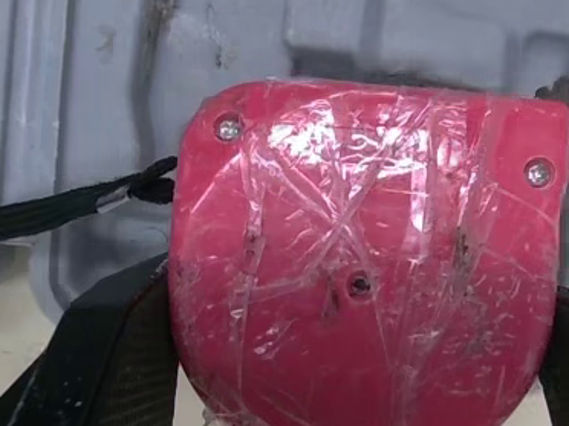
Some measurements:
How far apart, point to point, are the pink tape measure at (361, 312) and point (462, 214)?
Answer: 2.0 centimeters.
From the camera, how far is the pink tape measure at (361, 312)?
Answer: 8.1 centimeters.
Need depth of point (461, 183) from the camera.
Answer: 8.3 centimeters.
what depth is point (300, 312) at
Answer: 8.2 centimeters.
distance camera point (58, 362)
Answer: 6.8 centimeters.
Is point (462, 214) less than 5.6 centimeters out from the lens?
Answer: No.
